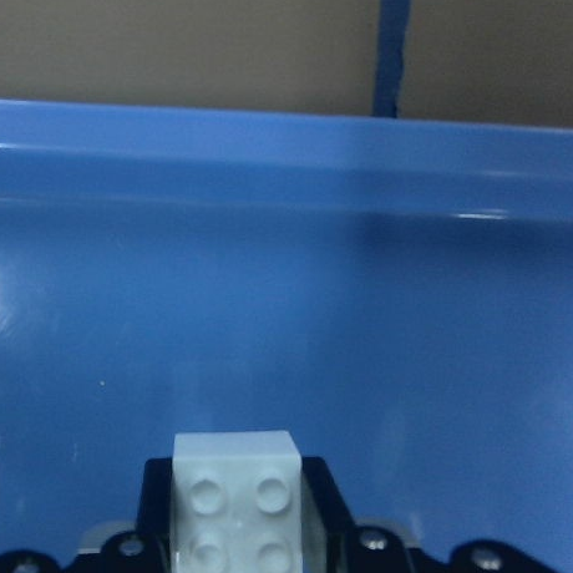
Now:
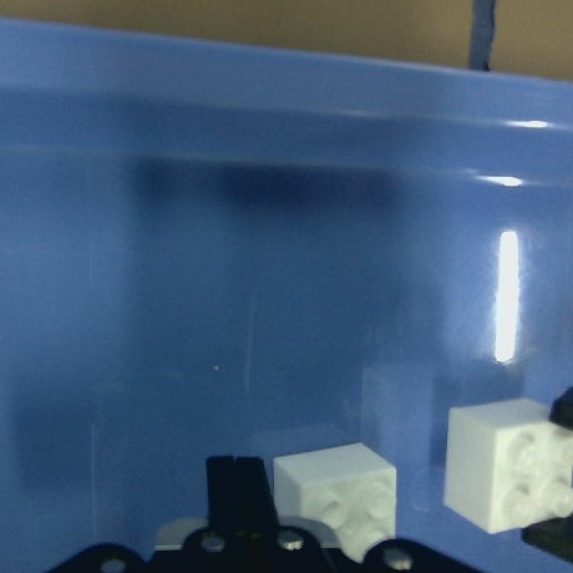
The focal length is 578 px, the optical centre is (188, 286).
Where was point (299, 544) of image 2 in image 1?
on the gripper
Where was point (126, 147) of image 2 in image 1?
[19, 189]
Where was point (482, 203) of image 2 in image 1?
[392, 242]
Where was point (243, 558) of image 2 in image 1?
on the gripper
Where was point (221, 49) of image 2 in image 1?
[57, 108]
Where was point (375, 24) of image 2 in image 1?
[265, 71]
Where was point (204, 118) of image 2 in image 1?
[62, 165]
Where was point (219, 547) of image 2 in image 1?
on the gripper
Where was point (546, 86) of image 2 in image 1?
[408, 127]
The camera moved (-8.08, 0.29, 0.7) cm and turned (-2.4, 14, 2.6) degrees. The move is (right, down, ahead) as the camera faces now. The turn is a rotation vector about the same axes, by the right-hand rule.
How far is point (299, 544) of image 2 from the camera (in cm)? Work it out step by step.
In image 1: it moves with the camera, so can't triangulate
Depth by eye ≈ 11.2 cm
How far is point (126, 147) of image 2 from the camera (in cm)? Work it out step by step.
In image 1: (19, 189)
Lens distortion: small
Corrected for the turn = (19, 189) rotated by (2.4, -14, -2.6) degrees = (-158, 164)
Disparity in x = -158 - 126 = -284 px
Pixels from centre = -158 - 188 = -346 px
Depth = (focal length × move right - pixels from centre × move ahead) / disparity = (578 × (-8.08) - (-346) × 0.7) / (-284) = (-4670.24 - (-242.2)) / (-284) = -4428.04 / (-284) = 15.6 cm
